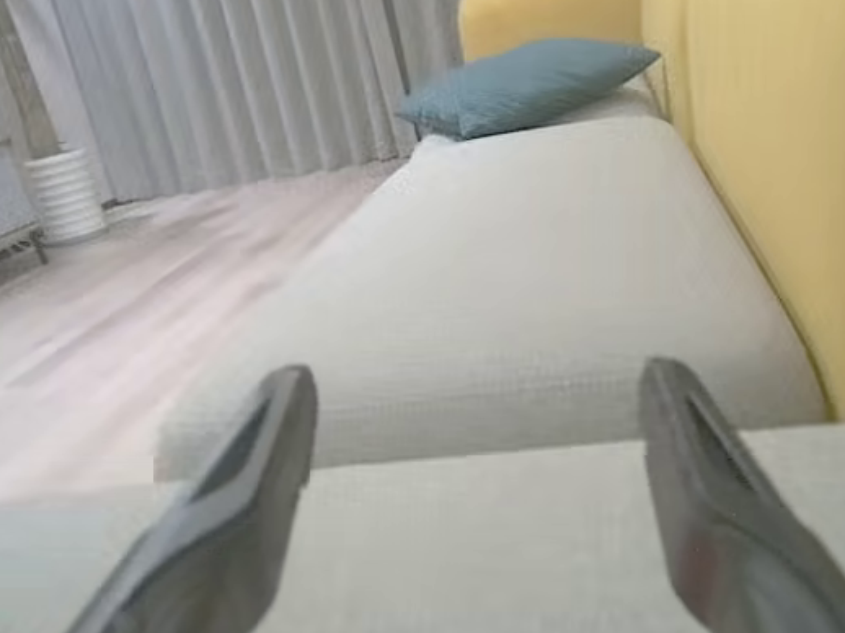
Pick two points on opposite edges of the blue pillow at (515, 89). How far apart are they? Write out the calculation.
Physical span ≈ 51.9 cm
Endpoints: (415, 123), (644, 47)
Span in the image = √((644 − 415)² + (123 − 47)²) = 241 px
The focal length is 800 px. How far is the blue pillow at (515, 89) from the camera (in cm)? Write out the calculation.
Depth = focal length × physical span / span in the image = 800 × 51.9 / 241 = 172.3 cm
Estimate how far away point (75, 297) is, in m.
2.53
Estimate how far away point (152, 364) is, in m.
1.80
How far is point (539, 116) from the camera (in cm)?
165.6
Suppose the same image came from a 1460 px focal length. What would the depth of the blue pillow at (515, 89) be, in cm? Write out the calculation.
Depth = focal length × physical span / span in the image = 1460 × 51.9 / 241 = 314.4 cm
